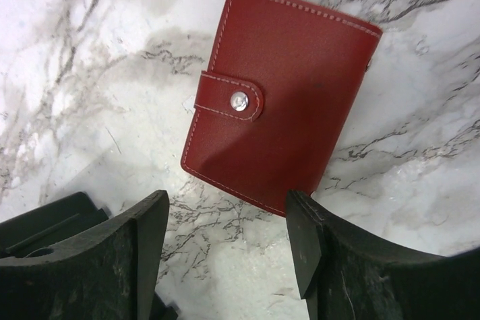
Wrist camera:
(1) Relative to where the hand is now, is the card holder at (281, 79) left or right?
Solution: Right.
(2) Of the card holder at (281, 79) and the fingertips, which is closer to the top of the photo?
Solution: The card holder at (281, 79).
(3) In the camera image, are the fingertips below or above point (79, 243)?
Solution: Above.
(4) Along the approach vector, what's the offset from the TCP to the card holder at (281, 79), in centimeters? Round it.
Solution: ~4 cm.
